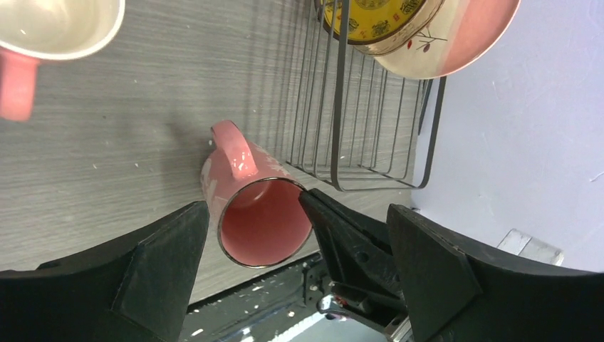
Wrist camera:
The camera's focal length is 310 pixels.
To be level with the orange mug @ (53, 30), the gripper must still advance 15.5 cm.
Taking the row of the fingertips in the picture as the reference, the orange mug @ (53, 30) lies above it.
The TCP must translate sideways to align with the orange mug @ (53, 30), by 18.9 cm left.
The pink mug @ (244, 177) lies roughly 10.2 cm from the fingertips.
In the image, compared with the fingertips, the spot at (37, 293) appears lower.
